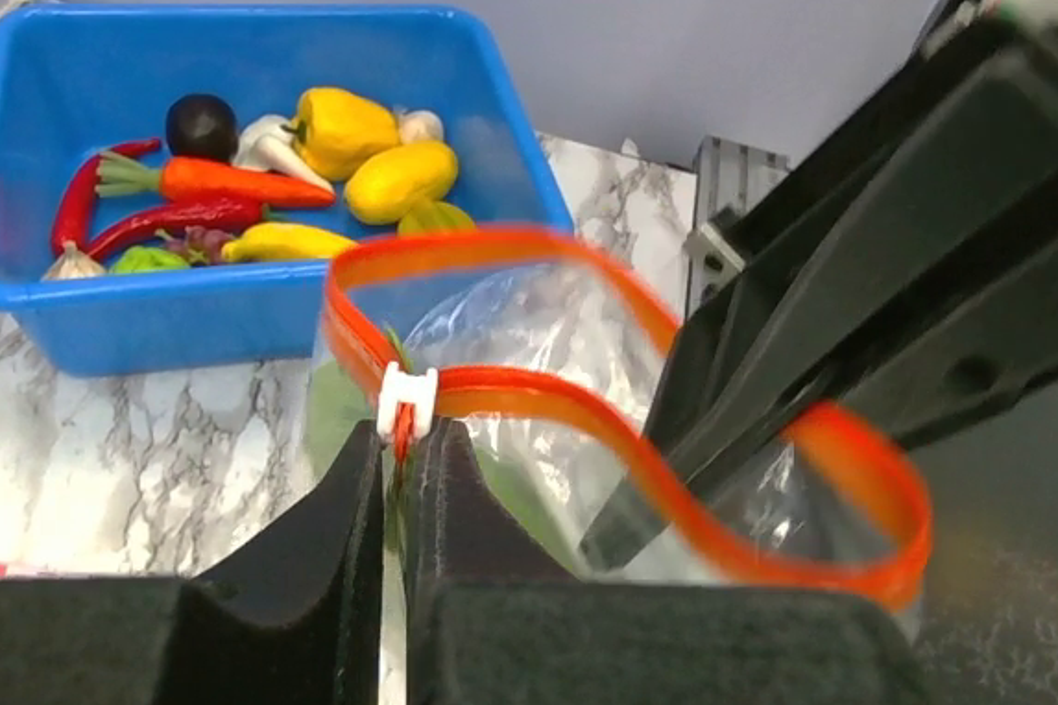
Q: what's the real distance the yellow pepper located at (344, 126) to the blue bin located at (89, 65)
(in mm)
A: 213
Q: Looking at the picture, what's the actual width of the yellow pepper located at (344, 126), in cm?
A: 7.7
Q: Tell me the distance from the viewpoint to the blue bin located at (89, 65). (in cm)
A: 65.3
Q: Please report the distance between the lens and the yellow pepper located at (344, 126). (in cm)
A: 67.6
